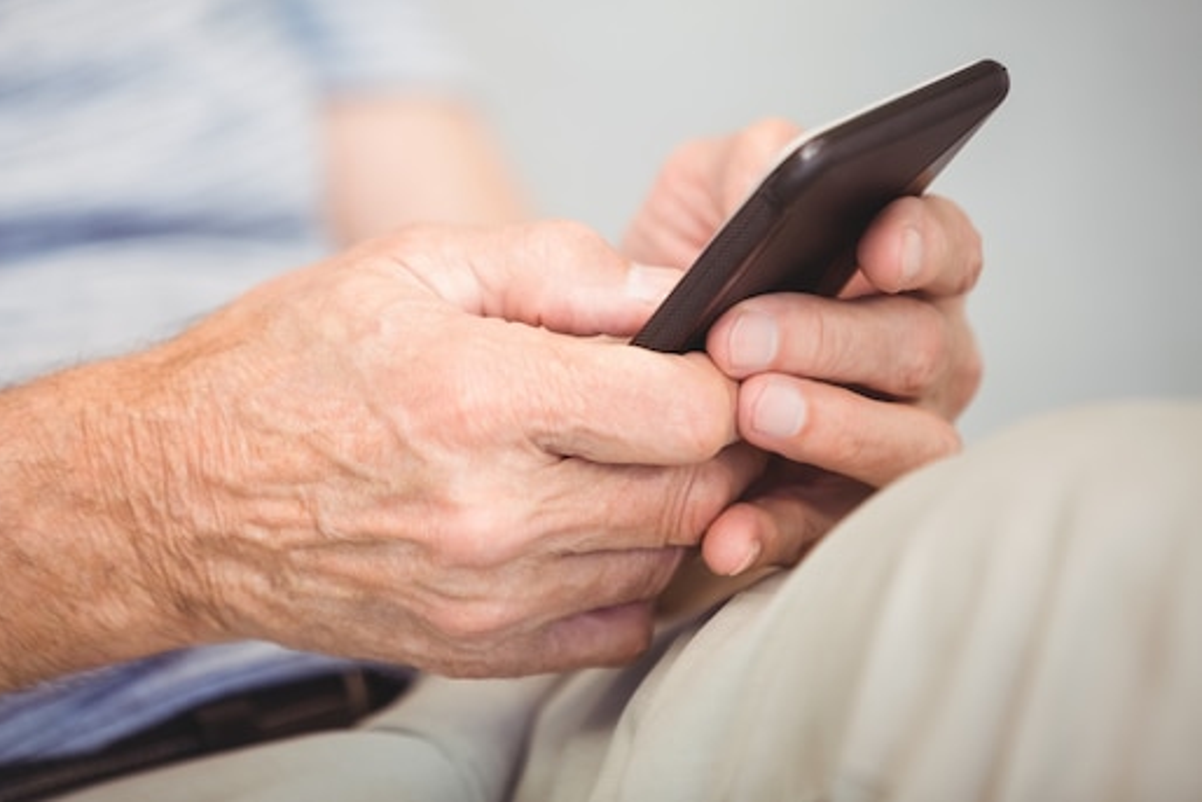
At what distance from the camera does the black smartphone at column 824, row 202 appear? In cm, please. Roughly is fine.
44
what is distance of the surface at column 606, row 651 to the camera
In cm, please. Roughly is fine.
50
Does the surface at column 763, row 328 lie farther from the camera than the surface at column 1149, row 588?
Yes.
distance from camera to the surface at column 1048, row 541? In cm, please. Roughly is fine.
40
